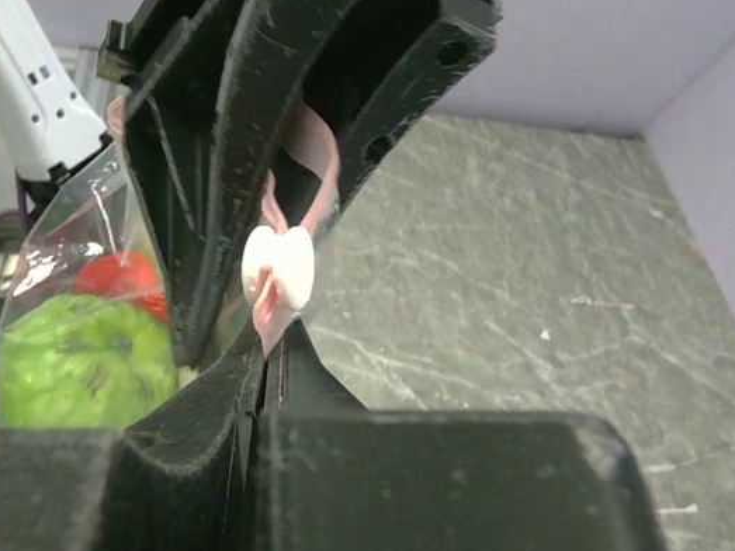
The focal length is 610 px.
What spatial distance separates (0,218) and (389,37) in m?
0.527

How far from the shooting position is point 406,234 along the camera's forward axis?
69.8cm

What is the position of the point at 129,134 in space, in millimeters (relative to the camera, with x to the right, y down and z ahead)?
(-75, -44, 183)

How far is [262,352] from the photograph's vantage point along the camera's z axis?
4.53 inches

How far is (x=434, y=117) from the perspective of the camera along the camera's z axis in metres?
0.820

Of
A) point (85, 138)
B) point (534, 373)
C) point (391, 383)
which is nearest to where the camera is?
point (85, 138)

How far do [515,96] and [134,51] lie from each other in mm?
754

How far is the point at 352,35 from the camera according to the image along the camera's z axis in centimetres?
15.7

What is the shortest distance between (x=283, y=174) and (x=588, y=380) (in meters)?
0.573

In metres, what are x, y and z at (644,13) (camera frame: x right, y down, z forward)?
(0.334, -0.319, 0.766)

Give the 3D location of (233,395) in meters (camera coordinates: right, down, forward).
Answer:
(-0.020, 0.018, 0.092)

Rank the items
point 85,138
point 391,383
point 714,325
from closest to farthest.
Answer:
point 85,138 < point 391,383 < point 714,325

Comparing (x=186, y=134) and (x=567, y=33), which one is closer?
(x=186, y=134)

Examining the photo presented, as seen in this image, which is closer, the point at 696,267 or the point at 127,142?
the point at 127,142

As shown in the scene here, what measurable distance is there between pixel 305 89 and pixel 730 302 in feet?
2.570

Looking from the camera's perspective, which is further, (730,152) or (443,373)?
(730,152)

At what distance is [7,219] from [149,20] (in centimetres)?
47.1

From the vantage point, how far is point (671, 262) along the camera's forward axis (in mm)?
805

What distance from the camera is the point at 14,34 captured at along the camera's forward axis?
382 millimetres

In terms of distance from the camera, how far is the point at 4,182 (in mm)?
569

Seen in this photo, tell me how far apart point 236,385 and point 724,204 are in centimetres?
86.6

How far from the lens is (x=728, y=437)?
685 millimetres

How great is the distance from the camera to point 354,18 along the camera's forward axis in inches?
6.00
